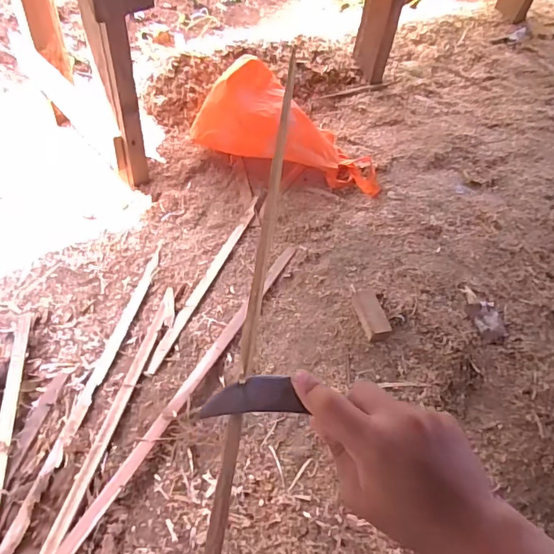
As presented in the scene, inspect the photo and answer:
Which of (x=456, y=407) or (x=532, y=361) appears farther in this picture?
(x=532, y=361)

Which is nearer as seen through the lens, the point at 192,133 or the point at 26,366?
the point at 26,366

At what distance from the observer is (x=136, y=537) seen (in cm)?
66.0

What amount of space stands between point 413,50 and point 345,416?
1.751 meters

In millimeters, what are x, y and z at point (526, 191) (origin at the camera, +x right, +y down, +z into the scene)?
(673, -229, 1267)

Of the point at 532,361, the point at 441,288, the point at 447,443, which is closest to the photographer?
the point at 447,443

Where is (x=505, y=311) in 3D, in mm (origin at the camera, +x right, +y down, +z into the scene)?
(488, 74, 1004)

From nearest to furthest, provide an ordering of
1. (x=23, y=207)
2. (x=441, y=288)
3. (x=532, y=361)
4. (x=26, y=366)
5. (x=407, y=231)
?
(x=26, y=366)
(x=532, y=361)
(x=441, y=288)
(x=407, y=231)
(x=23, y=207)

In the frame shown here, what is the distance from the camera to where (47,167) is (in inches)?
59.36

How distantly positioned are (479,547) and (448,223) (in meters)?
0.985

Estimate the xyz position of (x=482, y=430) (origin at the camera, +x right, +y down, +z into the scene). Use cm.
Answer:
(35.7, 26.7, 81.5)

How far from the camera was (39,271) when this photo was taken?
0.992 metres

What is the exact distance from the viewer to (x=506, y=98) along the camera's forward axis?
1614 mm

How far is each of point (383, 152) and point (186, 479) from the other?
3.420ft

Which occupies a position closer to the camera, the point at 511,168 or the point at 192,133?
the point at 192,133

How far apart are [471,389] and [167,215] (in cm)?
75.0

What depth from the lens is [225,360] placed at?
2.821 ft

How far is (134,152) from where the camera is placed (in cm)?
108.2

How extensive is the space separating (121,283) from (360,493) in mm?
786

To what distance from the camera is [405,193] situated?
4.104ft

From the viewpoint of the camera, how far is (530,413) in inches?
32.96

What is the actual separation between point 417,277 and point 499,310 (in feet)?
0.597

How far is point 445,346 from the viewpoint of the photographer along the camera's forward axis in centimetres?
90.3
